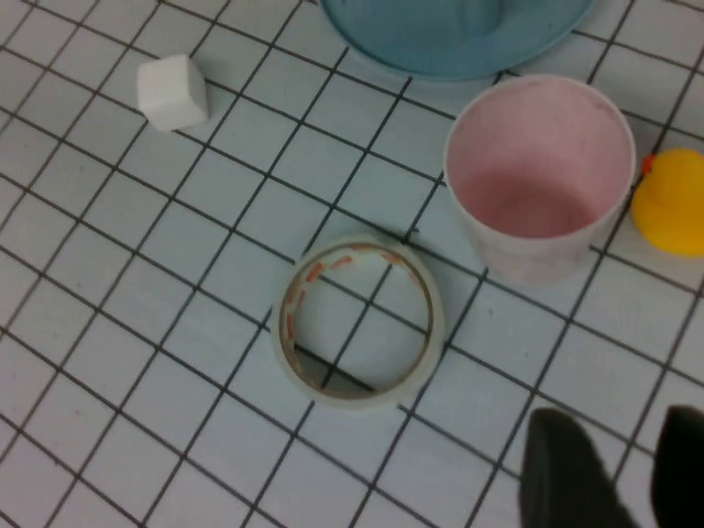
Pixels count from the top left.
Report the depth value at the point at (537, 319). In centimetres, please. 32.9 centimetres
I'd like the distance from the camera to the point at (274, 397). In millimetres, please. 350 millimetres
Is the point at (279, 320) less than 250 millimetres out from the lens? No
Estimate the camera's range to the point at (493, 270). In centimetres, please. 34.1 centimetres
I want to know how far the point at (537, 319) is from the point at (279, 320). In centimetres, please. 13.1 centimetres
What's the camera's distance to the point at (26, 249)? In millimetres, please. 412 millimetres
